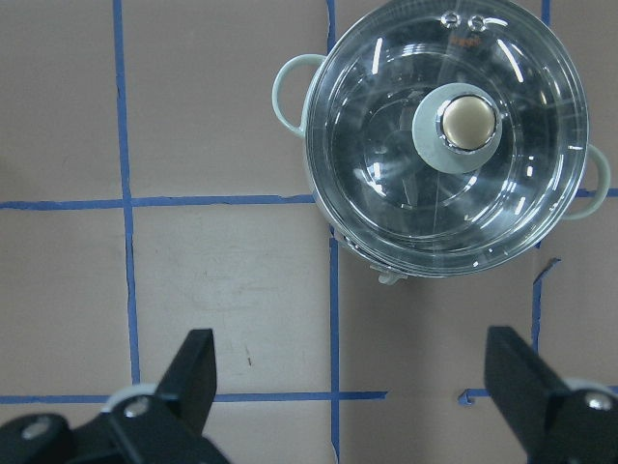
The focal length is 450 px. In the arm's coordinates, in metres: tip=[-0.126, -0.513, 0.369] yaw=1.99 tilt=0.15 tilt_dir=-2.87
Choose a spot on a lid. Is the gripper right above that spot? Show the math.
Lid: at (447, 118)
Spot straight below the gripper: (328, 244)
Offset right in the picture ≈ 0.083 m
Offset up in the picture ≈ 0.108 m
Picture right, in the arm's axes = (cos(yaw), sin(yaw)) = (cos(1.99), sin(1.99)) = (-0.407, 0.913)
Picture up, in the arm's axes = (-sin(yaw), cos(yaw)) = (-0.913, -0.407)
Move = offset right × picture right + offset up × picture up = 0.083 × (-0.407, 0.913) + 0.108 × (-0.913, -0.407) = (-0.132, 0.032) m
New position = tip + move = (-0.126, -0.513) + (-0.132, 0.032) = (-0.258, -0.481) m
Distance to move = √((-0.132)² + 0.032²) = 0.136 m
Lined up (within 0.02 m)? 0.136 ≥ 0.02, so no
